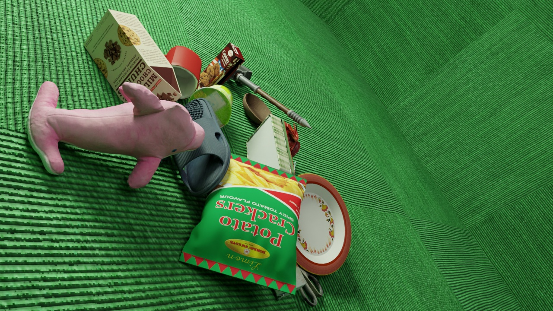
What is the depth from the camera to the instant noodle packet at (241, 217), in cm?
71.8
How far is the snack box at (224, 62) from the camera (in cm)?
98.2
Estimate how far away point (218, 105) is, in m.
0.877
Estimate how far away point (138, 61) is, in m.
0.734
